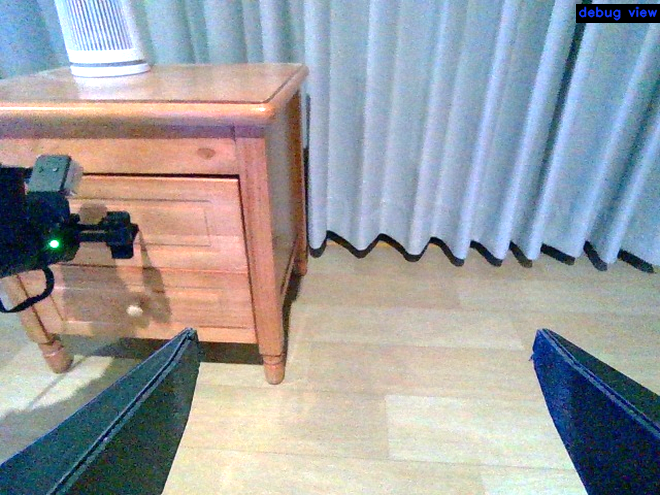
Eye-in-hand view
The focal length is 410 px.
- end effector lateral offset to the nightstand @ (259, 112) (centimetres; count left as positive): 9.0
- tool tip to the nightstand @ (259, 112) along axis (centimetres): 40.5
